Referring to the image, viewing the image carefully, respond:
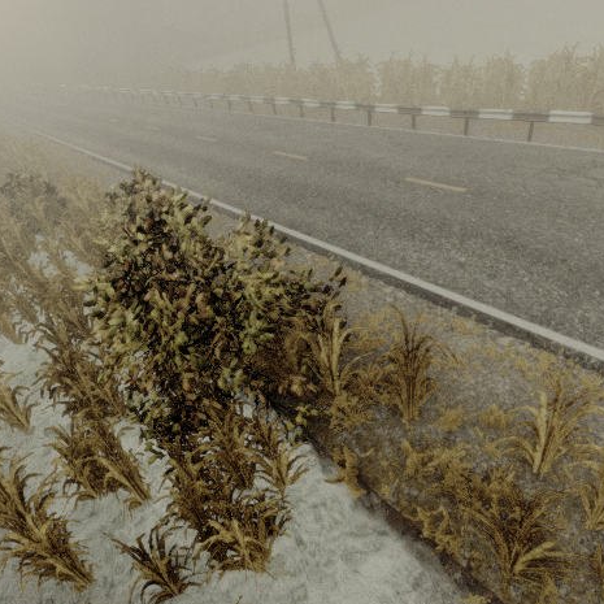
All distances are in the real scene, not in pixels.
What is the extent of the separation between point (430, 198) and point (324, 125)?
852 centimetres

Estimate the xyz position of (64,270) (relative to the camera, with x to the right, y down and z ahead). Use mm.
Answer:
(-5865, -768, 9733)

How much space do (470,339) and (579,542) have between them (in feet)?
10.5

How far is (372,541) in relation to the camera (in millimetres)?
5425

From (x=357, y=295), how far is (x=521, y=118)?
330 inches

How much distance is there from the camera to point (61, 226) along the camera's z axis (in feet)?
39.5

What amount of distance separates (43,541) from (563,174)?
1274cm

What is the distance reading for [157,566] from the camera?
453 centimetres

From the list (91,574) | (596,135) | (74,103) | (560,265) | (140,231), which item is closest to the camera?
(140,231)

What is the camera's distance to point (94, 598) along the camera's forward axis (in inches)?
205

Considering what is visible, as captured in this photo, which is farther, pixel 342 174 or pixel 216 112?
pixel 216 112

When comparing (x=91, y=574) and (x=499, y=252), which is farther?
(x=499, y=252)

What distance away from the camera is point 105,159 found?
19.7 metres

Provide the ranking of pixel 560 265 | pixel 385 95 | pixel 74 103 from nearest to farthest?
pixel 560 265
pixel 385 95
pixel 74 103

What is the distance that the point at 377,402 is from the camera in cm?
661

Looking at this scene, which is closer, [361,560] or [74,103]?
[361,560]

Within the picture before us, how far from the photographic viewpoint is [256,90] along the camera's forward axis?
23.8 m

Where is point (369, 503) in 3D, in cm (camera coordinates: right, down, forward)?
(88, 270, 568)

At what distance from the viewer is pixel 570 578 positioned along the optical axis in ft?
13.8

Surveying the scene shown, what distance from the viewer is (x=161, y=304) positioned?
4.44 m

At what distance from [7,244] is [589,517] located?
14056mm
